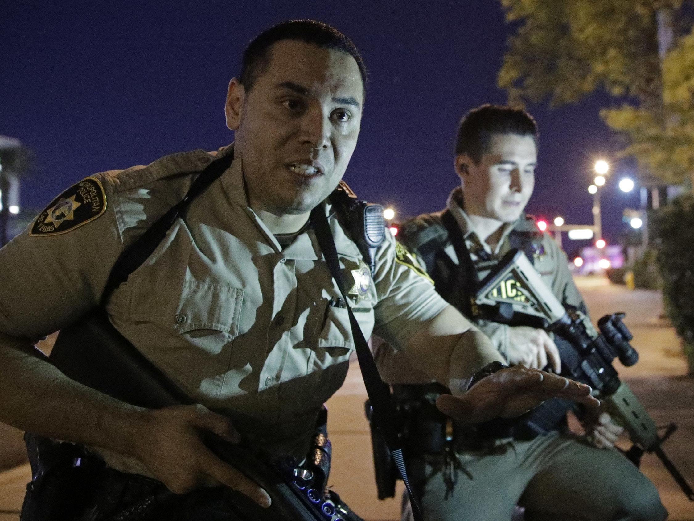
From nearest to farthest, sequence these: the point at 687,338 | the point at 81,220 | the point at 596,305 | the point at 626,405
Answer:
the point at 81,220
the point at 626,405
the point at 687,338
the point at 596,305

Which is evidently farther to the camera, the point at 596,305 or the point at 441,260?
the point at 596,305

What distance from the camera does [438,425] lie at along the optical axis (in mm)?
2229

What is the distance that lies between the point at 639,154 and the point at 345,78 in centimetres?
948

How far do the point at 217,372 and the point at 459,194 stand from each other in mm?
1654

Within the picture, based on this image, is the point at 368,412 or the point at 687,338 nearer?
the point at 368,412

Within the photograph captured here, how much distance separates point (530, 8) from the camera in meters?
10.4

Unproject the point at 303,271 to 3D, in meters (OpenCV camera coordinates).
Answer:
(-0.12, 0.03, 1.69)

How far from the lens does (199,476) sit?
4.01 feet

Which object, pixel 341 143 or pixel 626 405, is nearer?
pixel 341 143

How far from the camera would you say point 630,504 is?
1946 mm

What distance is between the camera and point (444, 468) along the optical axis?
7.10 ft

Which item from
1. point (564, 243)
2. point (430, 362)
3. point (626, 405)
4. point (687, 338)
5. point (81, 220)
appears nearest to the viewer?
point (81, 220)

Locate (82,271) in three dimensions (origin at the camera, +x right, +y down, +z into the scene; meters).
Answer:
(-0.61, 0.03, 1.41)

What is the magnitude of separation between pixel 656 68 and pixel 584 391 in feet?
35.8

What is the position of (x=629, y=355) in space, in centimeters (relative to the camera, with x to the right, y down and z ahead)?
(109, 37, 230)

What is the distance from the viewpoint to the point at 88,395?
1308mm

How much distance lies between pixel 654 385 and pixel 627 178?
13.2 m

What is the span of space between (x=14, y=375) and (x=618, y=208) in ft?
199

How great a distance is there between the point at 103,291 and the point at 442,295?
1380 mm

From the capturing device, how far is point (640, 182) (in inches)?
476

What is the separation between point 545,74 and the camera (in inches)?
479

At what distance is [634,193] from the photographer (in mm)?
34450
